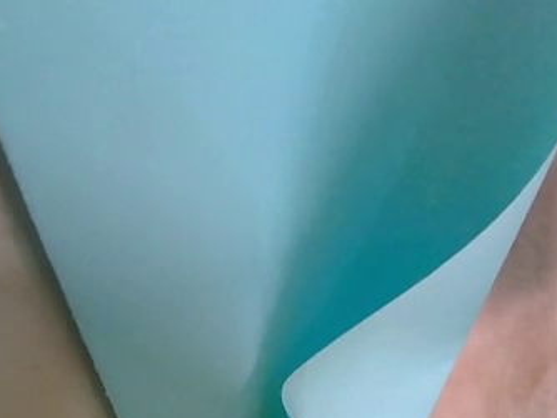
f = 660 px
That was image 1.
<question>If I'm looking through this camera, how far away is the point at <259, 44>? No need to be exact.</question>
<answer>85 mm</answer>
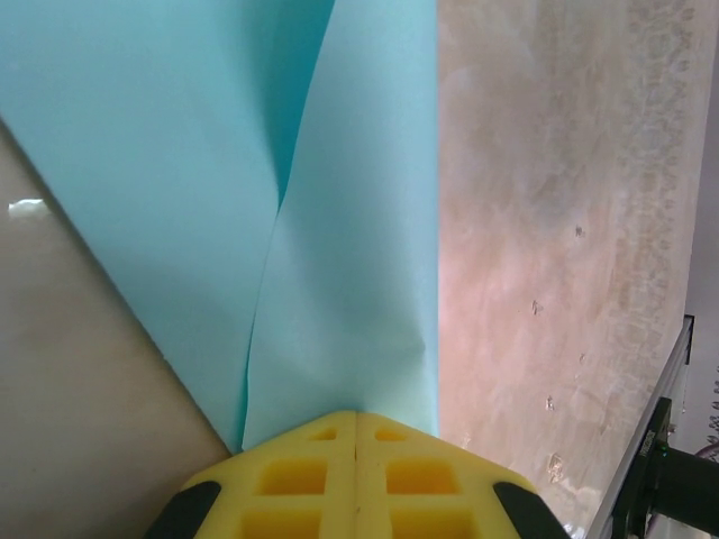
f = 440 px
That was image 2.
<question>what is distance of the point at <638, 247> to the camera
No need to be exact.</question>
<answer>303 mm</answer>
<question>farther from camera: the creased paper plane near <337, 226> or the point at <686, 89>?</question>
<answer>the point at <686, 89></answer>
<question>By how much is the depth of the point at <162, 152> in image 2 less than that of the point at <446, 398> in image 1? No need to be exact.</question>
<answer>80 mm</answer>
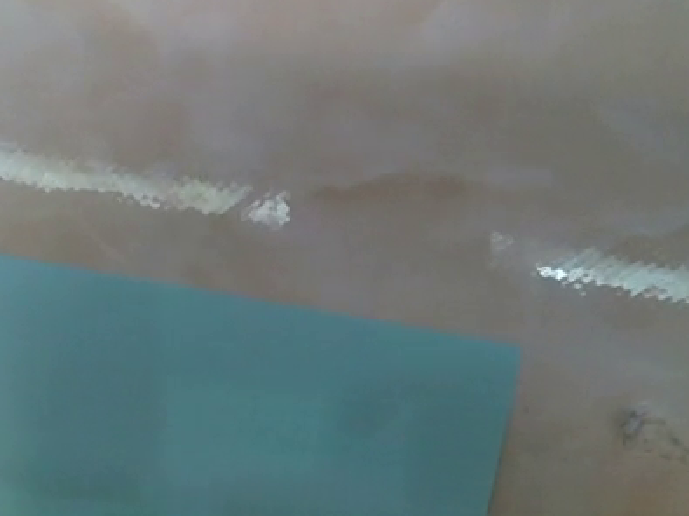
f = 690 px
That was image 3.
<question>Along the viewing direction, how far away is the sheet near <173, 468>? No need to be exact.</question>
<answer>100 mm</answer>
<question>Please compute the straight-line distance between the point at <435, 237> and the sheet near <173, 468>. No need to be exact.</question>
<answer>51 mm</answer>
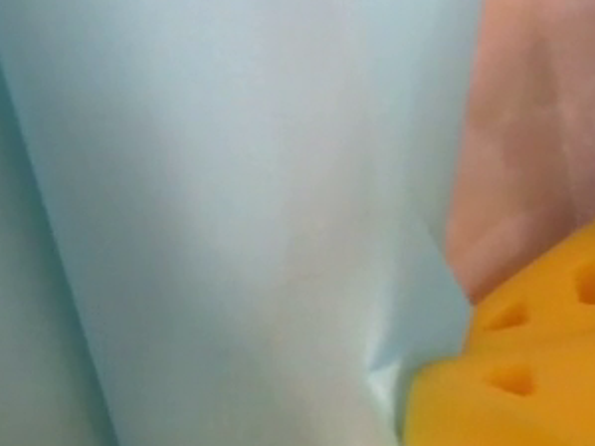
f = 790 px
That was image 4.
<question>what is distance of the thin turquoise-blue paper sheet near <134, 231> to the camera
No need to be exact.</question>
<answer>67 mm</answer>
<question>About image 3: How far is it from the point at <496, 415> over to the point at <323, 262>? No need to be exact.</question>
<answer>33 mm</answer>
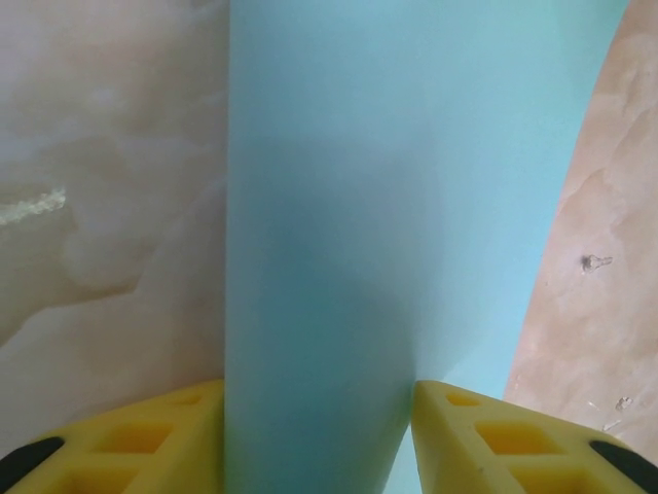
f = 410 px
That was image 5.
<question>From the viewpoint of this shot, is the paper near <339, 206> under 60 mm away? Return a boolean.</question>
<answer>false</answer>
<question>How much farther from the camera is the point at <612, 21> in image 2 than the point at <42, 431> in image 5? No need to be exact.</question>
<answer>123 mm</answer>
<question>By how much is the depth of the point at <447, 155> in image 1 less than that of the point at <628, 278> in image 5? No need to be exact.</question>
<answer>37 mm</answer>
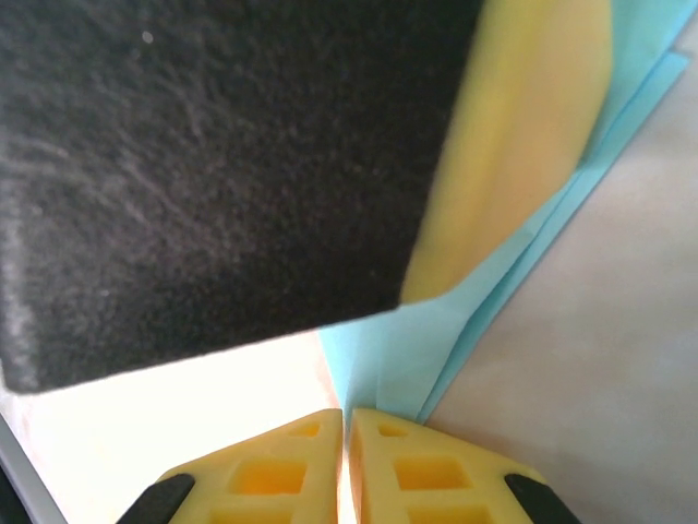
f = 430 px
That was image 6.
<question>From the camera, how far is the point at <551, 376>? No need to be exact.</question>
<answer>68 mm</answer>
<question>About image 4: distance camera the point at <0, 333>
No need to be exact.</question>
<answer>64 mm</answer>
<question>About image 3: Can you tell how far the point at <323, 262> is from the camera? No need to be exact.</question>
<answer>97 mm</answer>
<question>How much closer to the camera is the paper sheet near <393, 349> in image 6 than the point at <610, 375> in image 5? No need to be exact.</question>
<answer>65 mm</answer>
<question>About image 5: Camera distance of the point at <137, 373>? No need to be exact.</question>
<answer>84 mm</answer>
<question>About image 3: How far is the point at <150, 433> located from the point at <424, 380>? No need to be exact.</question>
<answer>41 mm</answer>
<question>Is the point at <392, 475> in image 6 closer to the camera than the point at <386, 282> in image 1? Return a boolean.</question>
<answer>true</answer>
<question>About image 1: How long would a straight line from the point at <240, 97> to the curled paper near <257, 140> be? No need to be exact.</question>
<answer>6 mm</answer>
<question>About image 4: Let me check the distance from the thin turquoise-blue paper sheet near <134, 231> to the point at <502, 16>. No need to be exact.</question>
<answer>55 mm</answer>
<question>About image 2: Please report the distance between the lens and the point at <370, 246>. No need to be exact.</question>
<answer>89 mm</answer>
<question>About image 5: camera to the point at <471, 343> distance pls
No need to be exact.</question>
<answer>111 mm</answer>
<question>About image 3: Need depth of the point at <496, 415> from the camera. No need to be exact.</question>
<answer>97 mm</answer>
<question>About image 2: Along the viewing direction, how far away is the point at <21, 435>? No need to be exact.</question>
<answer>54 mm</answer>
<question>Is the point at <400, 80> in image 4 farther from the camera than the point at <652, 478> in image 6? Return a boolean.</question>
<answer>true</answer>
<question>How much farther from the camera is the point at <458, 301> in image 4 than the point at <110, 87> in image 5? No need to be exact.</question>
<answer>21 mm</answer>
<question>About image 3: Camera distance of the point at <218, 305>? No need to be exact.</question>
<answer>98 mm</answer>
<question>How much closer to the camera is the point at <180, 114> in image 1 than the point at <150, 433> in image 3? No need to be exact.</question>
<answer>22 mm</answer>
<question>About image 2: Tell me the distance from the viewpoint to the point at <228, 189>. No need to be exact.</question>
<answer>70 mm</answer>
